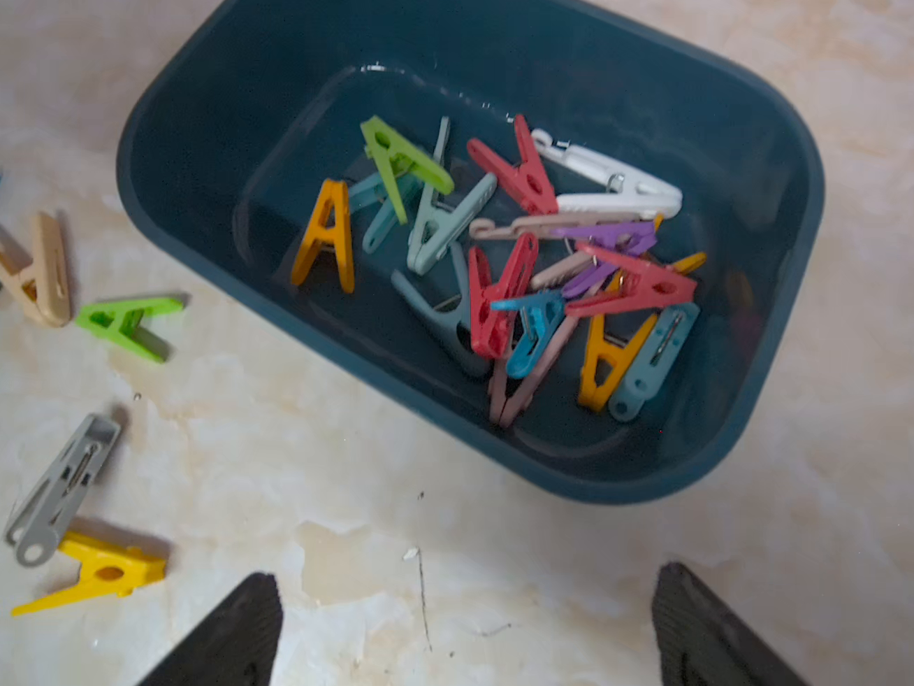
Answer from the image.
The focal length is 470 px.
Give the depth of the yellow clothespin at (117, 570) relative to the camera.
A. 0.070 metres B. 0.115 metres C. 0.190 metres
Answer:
C.
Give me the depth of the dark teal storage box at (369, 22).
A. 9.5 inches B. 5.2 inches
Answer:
A.
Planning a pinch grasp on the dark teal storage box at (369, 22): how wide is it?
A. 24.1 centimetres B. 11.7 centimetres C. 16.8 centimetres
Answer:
C.
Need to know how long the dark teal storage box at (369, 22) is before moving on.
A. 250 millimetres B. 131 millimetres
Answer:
A.
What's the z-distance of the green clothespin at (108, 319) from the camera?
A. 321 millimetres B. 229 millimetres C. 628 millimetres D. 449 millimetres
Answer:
B.
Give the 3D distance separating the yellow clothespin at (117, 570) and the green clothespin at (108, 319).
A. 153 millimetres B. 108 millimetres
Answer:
B.
